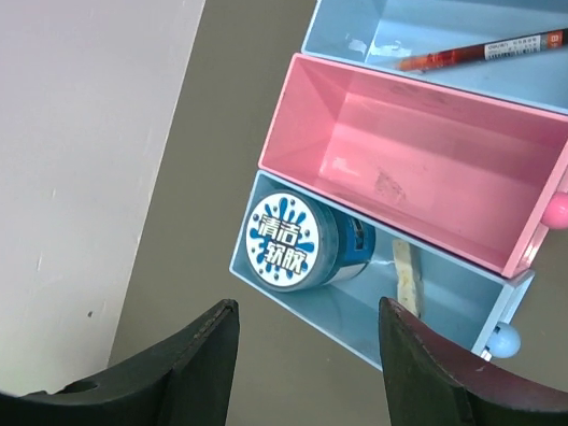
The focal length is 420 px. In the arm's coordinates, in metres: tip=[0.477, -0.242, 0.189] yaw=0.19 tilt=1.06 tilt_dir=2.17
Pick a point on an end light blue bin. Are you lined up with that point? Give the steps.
End light blue bin: pixel (468, 298)
Spot straight below the gripper: (449, 294)
Error right in the picture ≈ 0.012 m
Error up in the picture ≈ -0.002 m
Picture right, in the arm's axes = (cos(yaw), sin(yaw)) = (cos(0.19), sin(0.19)) = (0.982, 0.189)
Picture up, in the arm's axes = (-sin(yaw), cos(yaw)) = (-0.189, 0.982)
Move = error right × picture right + error up × picture up = 0.012 × (0.982, 0.189) + (-0.002) × (-0.189, 0.982) = (0.012, 0.000) m
Goal = tip + move = (0.477, -0.242) + (0.012, 0.000) = (0.489, -0.242) m
Length of the move = √(0.012² + 0.000²) = 0.012 m
Lined up (within 0.02 m)? 0.012 < 0.02, so yes
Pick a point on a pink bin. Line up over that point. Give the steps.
Pink bin: pixel (471, 173)
Spot straight below the gripper: (449, 294)
Error right in the picture ≈ 0.017 m
Error up in the picture ≈ 0.077 m
Picture right, in the arm's axes = (cos(yaw), sin(yaw)) = (cos(0.19), sin(0.19)) = (0.982, 0.189)
Picture up, in the arm's axes = (-sin(yaw), cos(yaw)) = (-0.189, 0.982)
Move = error right × picture right + error up × picture up = 0.017 × (0.982, 0.189) + 0.077 × (-0.189, 0.982) = (0.002, 0.079) m
Goal = tip + move = (0.477, -0.242) + (0.002, 0.079) = (0.479, -0.163) m
Length of the move = √(0.002² + 0.079²) = 0.079 m
Already lined up (within 0.02 m)? 0.079 ≥ 0.02, so no
